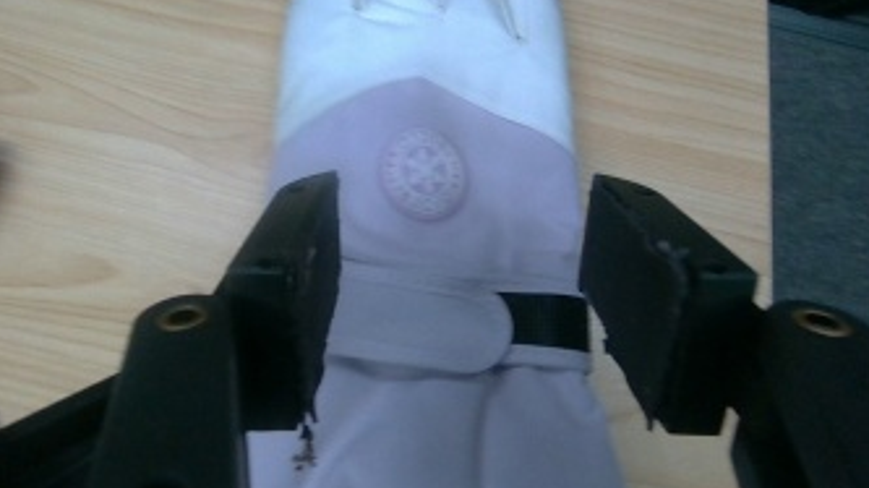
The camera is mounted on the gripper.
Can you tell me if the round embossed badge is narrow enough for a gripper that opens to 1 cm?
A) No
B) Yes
A) No

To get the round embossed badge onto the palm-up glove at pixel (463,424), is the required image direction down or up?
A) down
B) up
A) down

